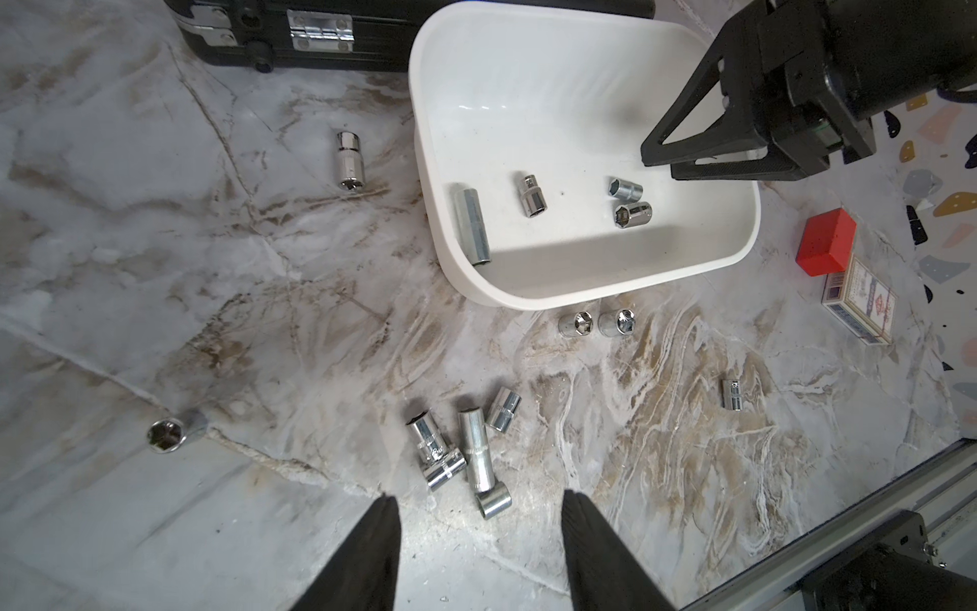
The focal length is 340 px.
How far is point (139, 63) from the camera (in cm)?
19.1
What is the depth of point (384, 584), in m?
0.08
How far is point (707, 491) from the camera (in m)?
0.29
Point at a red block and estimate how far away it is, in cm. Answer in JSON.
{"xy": [829, 230], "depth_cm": 35.2}
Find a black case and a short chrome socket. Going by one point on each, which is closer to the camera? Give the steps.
Black case: pixel (388, 22), depth ≈ 19.4 cm
Short chrome socket: pixel (632, 215), depth ≈ 27.5 cm
Comparison: 19.4 < 27.5
Answer: black case
